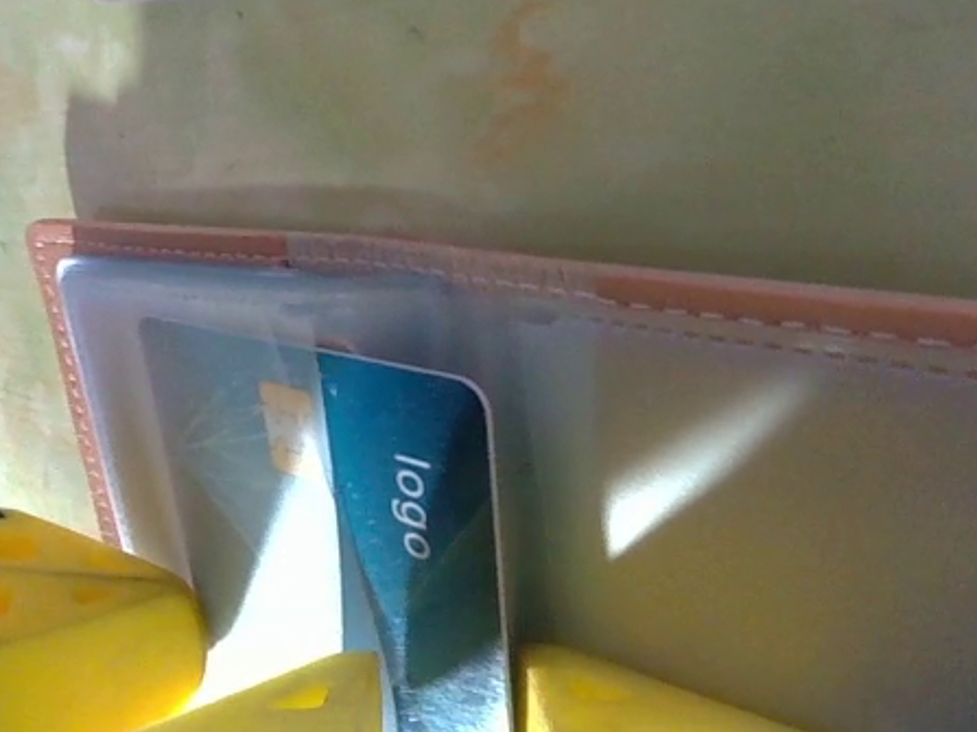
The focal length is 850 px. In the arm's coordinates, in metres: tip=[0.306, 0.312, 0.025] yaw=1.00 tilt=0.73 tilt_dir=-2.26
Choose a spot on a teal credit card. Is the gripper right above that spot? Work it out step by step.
Teal credit card: at (416, 486)
Where the gripper would land: (448, 688)
Error right in the image ≈ -0.001 m
Error up in the image ≈ 0.026 m
Image right, in the arm's axes = (cos(yaw), sin(yaw)) = (cos(1.00), sin(1.00)) = (0.540, 0.841)
Image up, in the arm's axes = (-sin(yaw), cos(yaw)) = (-0.841, 0.540)
Move = error right × image right + error up × image up = -0.001 × (0.540, 0.841) + 0.026 × (-0.841, 0.540) = (-0.022, 0.013) m
New position = tip + move = (0.306, 0.312) + (-0.022, 0.013) = (0.284, 0.325) m
Length of the move = √((-0.022)² + 0.013²) = 0.026 m
Lined up (within 0.02 m)? 0.026 ≥ 0.02, so no
